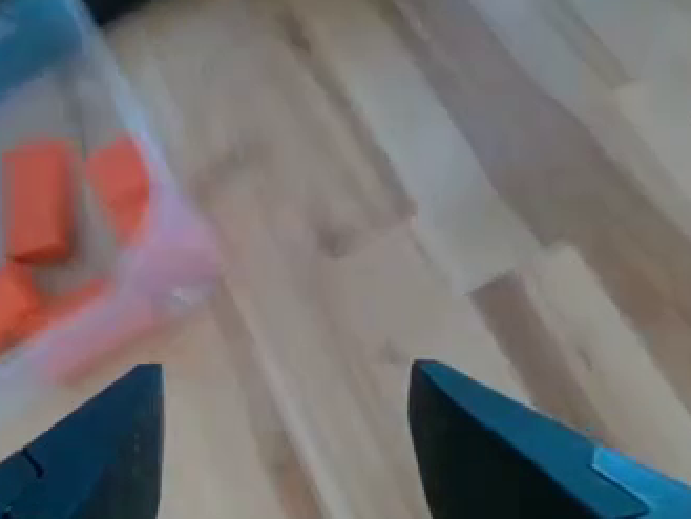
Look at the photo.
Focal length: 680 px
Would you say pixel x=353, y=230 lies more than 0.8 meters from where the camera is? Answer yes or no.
No.
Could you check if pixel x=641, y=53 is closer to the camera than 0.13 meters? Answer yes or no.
No.
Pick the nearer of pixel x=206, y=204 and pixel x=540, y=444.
Pixel x=540, y=444.
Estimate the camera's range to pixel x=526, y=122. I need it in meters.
0.304 meters.
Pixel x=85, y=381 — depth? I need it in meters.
0.302 meters.
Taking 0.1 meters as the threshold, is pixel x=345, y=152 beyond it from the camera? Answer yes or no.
Yes.
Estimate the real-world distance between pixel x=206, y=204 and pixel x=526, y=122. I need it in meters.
0.145 meters.
